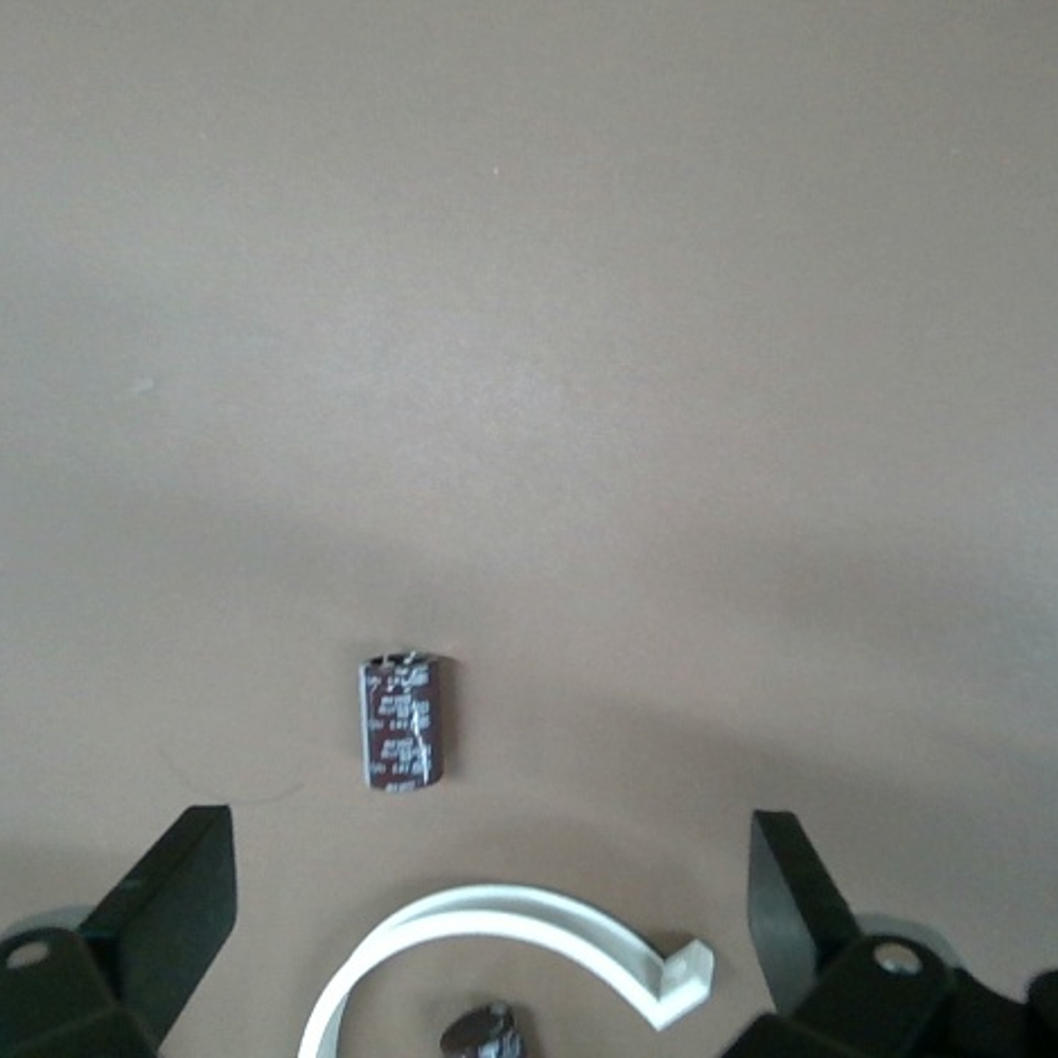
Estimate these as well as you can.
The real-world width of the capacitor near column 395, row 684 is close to three centimetres.
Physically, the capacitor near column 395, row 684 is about five centimetres in length.
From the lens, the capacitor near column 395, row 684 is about thirty-two centimetres away.
